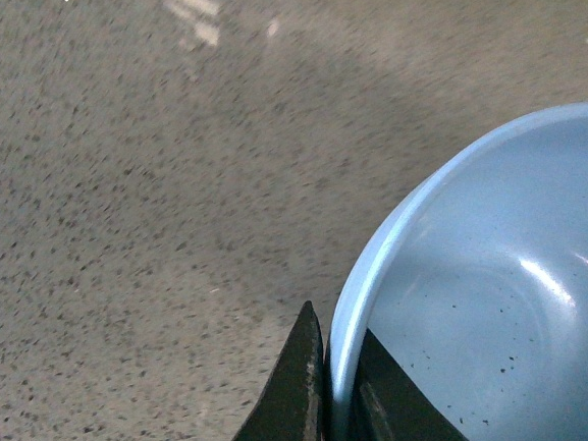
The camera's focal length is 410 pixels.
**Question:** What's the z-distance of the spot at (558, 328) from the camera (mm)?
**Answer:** 137 mm

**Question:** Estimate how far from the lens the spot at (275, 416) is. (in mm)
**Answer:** 63 mm

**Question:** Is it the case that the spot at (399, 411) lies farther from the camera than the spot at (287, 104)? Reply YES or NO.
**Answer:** NO

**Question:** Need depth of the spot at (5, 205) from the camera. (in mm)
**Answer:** 179 mm

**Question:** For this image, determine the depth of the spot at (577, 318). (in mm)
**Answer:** 136 mm

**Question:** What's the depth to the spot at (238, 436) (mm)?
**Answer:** 61 mm

